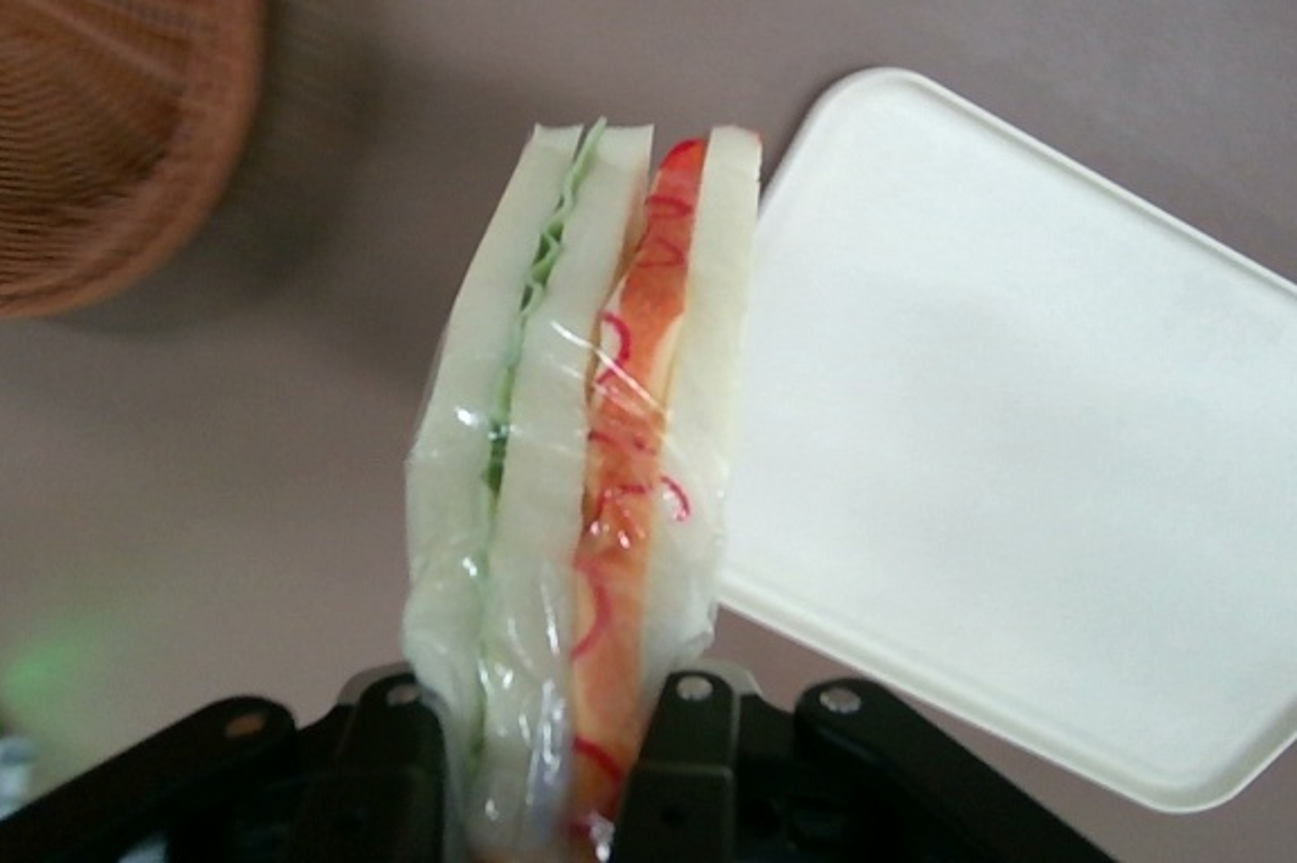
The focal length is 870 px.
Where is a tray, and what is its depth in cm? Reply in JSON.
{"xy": [1055, 437], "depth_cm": 40.5}
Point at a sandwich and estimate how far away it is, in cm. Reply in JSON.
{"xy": [585, 484], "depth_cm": 13.4}
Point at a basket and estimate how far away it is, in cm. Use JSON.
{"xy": [73, 34], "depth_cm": 36.8}
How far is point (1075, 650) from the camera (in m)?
0.443
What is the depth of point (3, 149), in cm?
38.9
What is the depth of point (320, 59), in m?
0.379
